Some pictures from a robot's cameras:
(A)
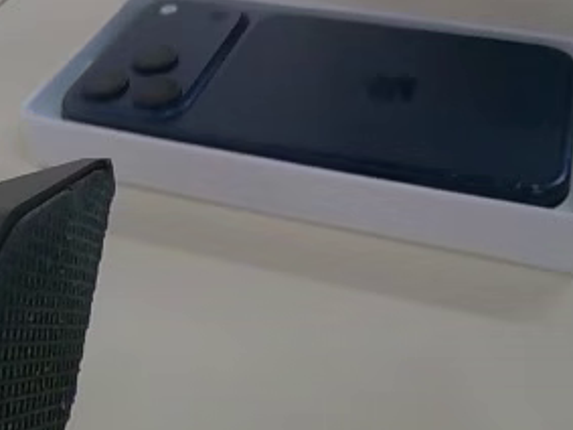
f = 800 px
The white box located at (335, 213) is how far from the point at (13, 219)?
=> 0.156 metres
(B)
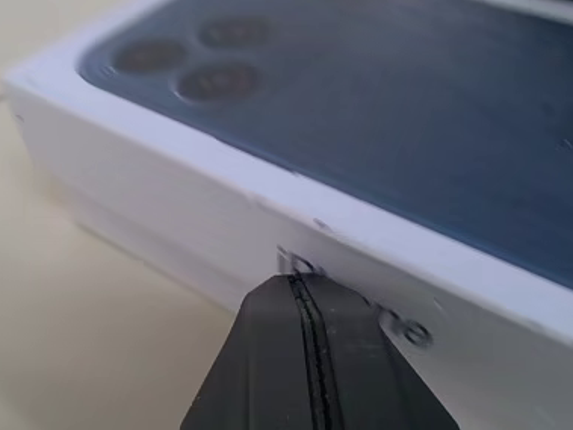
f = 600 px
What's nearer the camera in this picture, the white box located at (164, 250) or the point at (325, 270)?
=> the point at (325, 270)
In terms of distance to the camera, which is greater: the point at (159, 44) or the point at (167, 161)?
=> the point at (159, 44)
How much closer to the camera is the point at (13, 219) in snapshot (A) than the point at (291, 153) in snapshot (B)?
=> 0.023 metres
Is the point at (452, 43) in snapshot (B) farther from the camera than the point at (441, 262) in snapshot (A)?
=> no
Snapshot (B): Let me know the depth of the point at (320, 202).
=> 0.091 metres
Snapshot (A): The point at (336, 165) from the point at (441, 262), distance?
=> 0.040 metres
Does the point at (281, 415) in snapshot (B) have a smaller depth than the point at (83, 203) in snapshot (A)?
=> yes
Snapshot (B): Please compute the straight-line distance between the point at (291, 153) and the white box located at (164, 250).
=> 0.042 metres
